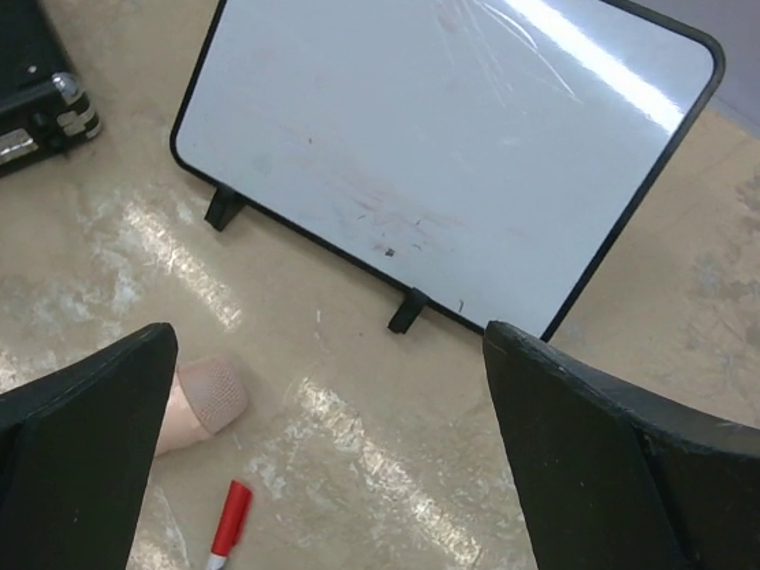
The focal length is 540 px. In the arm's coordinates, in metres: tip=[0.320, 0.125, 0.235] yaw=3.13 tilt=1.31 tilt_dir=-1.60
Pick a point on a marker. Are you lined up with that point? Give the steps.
Marker: at (235, 507)
Where the gripper would land if lowered straight down: (317, 438)
Error right in the picture ~ -0.049 m
Error up in the picture ~ -0.042 m
Picture right, in the arm's axes = (cos(yaw), sin(yaw)) = (cos(3.13), sin(3.13)) = (-1.000, 0.012)
Picture up, in the arm's axes = (-sin(yaw), cos(yaw)) = (-0.012, -1.000)
Move = error right * picture right + error up * picture up = -0.049 * (-1.000, 0.012) + (-0.042) * (-0.012, -1.000) = (0.050, 0.041) m
Target = tip + move = (0.320, 0.125) + (0.050, 0.041) = (0.370, 0.166) m
Distance to move = sqrt(0.050**2 + 0.041**2) = 0.065 m
Lined up (within 0.02 m)? 0.065 >= 0.02, so no
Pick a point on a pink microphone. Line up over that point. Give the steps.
Pink microphone: at (208, 397)
Where the gripper would land if lowered straight down: (317, 438)
Error right in the picture ~ -0.063 m
Error up in the picture ~ 0.017 m
Picture right, in the arm's axes = (cos(yaw), sin(yaw)) = (cos(3.13), sin(3.13)) = (-1.000, 0.012)
Picture up, in the arm's axes = (-sin(yaw), cos(yaw)) = (-0.012, -1.000)
Move = error right * picture right + error up * picture up = -0.063 * (-1.000, 0.012) + 0.017 * (-0.012, -1.000) = (0.063, -0.018) m
Target = tip + move = (0.320, 0.125) + (0.063, -0.018) = (0.383, 0.107) m
Distance to move = sqrt(0.063**2 + (-0.018)**2) = 0.066 m
Lined up already (within 0.02 m)? 0.066 >= 0.02, so no
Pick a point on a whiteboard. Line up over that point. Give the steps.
Whiteboard: at (457, 116)
Where the gripper would land if lowered straight down: (317, 438)
Error right in the picture ~ 0.084 m
Error up in the picture ~ 0.179 m
Picture right, in the arm's axes = (cos(yaw), sin(yaw)) = (cos(3.13), sin(3.13)) = (-1.000, 0.012)
Picture up, in the arm's axes = (-sin(yaw), cos(yaw)) = (-0.012, -1.000)
Move = error right * picture right + error up * picture up = 0.084 * (-1.000, 0.012) + 0.179 * (-0.012, -1.000) = (-0.086, -0.178) m
Target = tip + move = (0.320, 0.125) + (-0.086, -0.178) = (0.234, -0.053) m
Distance to move = sqrt((-0.086)**2 + (-0.178)**2) = 0.198 m
Lined up already (within 0.02 m)? 0.198 >= 0.02, so no
